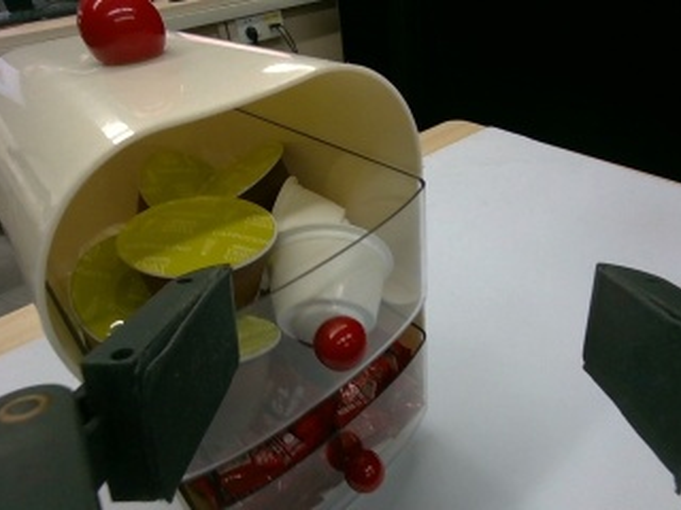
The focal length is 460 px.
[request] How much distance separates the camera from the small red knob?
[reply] 5.5 in.
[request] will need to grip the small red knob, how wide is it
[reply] 0.6 in.
